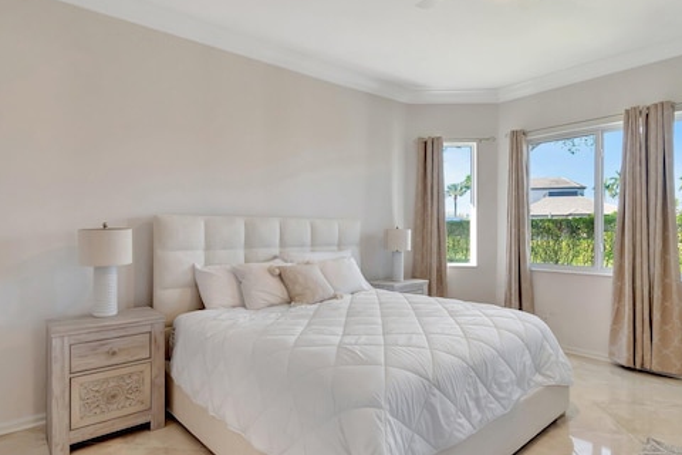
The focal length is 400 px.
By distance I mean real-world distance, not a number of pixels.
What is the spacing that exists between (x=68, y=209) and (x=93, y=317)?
721mm

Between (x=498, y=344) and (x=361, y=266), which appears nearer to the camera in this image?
(x=498, y=344)

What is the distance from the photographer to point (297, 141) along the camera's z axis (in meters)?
3.80

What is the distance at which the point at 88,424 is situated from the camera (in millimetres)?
2251

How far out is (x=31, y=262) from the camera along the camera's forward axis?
2529mm

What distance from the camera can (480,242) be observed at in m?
4.65

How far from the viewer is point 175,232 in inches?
114

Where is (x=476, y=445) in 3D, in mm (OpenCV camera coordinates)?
(627, 1004, 1804)

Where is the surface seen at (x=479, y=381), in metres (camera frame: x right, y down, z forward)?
(0.63, 0.70, 1.79)

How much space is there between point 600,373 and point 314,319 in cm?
272

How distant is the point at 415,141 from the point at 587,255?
2193 mm

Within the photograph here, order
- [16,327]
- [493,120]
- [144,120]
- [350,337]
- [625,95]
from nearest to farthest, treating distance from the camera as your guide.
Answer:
[350,337] → [16,327] → [144,120] → [625,95] → [493,120]

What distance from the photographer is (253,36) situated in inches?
134

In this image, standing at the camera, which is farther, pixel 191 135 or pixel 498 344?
pixel 191 135

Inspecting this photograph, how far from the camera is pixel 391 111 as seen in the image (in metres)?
4.58

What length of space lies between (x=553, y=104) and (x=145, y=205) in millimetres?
3979

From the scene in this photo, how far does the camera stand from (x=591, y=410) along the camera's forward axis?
2665 mm

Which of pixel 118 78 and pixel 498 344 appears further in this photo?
pixel 118 78

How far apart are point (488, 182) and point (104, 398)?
4.10 meters

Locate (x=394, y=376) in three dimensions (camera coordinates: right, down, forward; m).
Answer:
(0.20, 0.56, 1.50)

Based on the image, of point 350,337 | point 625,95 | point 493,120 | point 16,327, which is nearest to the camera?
point 350,337

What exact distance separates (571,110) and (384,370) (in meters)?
3.74

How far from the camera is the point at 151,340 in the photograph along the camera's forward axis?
2467 millimetres
